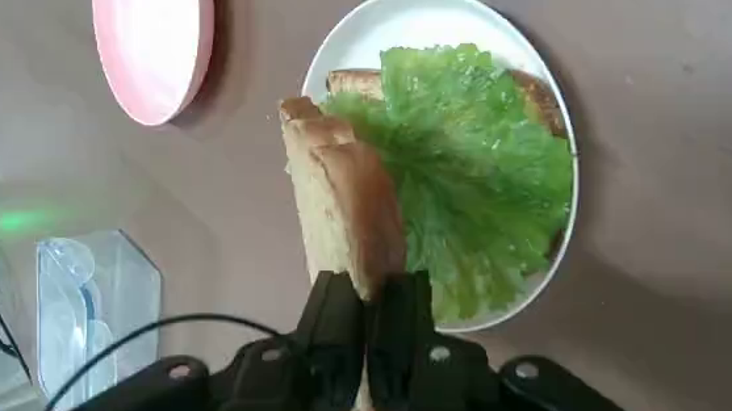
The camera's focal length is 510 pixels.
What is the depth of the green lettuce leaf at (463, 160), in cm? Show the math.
True span: about 12.0 cm
Endpoints: (405, 49), (525, 276)
Apparent span = sqrt((525 - 405)^2 + (276 - 49)^2) = 257 px
Distance from the camera = focal length * true span / apparent span = 510 * 12.0 / 257 = 23.8 cm
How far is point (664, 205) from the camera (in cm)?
21.5
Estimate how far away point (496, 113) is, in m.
0.227
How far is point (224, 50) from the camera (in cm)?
41.1
